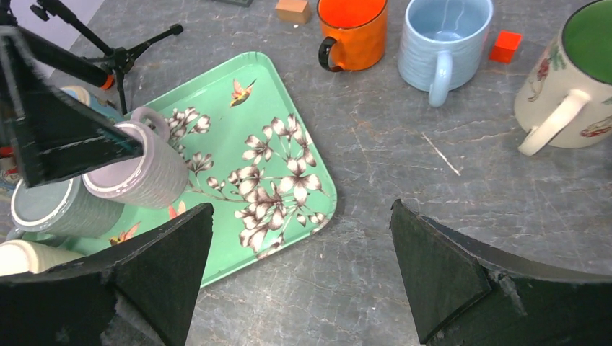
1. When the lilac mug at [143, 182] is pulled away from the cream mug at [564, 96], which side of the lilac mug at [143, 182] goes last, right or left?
Right
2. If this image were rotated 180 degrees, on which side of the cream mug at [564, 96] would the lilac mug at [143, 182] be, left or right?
Right
